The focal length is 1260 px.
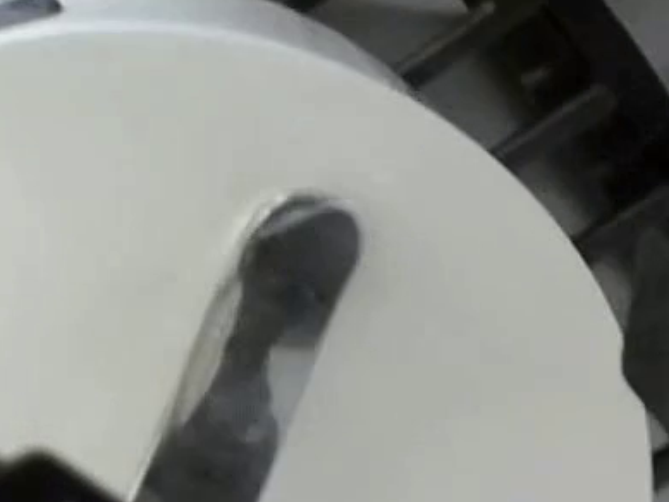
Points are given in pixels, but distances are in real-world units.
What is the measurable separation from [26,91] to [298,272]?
0.057m

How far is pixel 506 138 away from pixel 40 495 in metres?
0.278

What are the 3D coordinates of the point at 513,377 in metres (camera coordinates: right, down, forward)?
(0.031, 0.023, 0.251)

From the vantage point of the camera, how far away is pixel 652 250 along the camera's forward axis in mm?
167

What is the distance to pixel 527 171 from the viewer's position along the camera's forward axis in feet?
1.263

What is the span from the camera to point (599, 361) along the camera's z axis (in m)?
0.252

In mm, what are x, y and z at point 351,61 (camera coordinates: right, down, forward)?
(3, -35, 233)

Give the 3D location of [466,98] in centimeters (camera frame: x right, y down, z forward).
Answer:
(3.7, -4.4, 37.9)

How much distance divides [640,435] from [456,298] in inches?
1.80

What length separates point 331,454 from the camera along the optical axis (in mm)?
251

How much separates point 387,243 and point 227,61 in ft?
0.147

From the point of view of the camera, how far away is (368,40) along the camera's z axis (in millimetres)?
367

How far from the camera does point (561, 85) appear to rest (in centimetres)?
36.9

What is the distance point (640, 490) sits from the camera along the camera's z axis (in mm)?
264

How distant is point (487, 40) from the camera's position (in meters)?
0.343

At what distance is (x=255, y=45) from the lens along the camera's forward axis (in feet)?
0.720

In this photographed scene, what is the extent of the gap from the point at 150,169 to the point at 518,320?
7.3 centimetres
